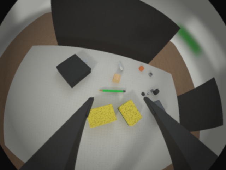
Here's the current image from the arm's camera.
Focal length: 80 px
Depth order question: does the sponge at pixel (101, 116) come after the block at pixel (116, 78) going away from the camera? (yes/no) No
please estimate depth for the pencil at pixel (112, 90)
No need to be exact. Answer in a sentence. The depth is 34 centimetres.
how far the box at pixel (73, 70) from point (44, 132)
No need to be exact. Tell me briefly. Approximately 30 centimetres.
